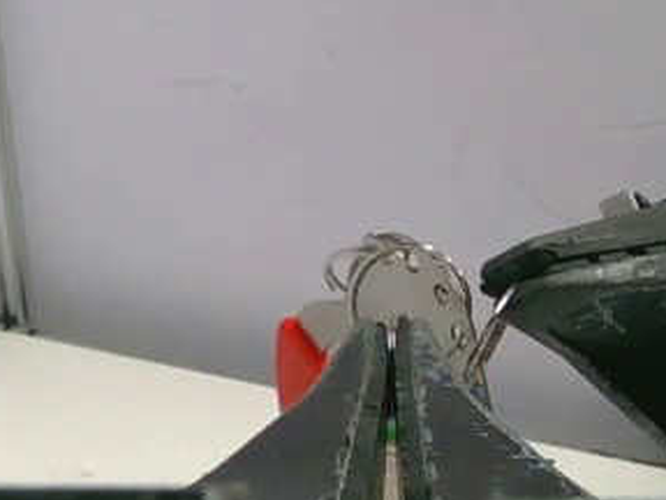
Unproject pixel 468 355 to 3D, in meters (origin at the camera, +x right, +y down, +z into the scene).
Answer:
(0.026, 0.020, 0.174)

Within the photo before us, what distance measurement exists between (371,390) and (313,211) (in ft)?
2.428

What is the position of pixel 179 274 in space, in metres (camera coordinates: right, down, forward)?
(-0.154, 0.024, 0.934)

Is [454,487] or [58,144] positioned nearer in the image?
[454,487]

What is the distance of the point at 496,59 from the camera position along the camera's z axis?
728 millimetres

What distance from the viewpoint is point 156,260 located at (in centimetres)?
93.6

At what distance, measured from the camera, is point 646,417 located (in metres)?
0.202

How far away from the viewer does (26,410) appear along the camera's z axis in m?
0.852

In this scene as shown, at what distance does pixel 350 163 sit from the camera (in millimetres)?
813

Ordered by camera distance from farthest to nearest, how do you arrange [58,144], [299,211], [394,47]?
[58,144], [299,211], [394,47]

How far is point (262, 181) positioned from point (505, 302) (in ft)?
2.284

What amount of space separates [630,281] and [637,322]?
23 millimetres

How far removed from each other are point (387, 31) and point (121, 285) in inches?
16.04

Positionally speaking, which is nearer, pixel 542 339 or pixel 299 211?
pixel 542 339

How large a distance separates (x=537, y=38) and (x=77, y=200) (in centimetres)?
49.4

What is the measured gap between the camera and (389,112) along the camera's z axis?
0.779m

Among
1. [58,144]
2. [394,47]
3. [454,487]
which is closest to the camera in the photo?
[454,487]

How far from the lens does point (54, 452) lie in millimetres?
803

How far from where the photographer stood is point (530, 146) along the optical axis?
751 mm

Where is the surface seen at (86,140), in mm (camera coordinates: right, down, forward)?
(-240, -108, 903)

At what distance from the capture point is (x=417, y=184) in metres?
0.800

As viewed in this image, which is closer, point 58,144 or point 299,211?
point 299,211

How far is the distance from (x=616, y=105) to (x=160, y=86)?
16.14 inches
